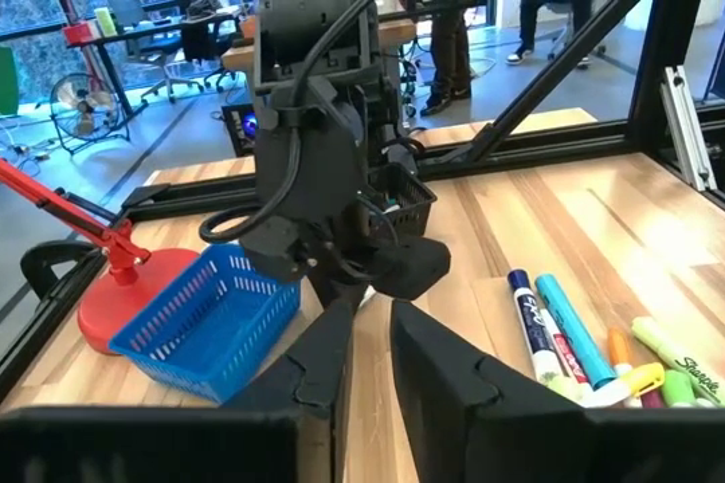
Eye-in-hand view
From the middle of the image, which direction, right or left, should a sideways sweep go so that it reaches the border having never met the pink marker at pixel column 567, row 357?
Left.
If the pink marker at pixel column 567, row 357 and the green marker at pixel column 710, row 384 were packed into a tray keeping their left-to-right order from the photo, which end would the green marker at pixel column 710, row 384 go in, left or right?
Right.
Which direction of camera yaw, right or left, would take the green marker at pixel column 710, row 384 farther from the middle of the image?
Left.
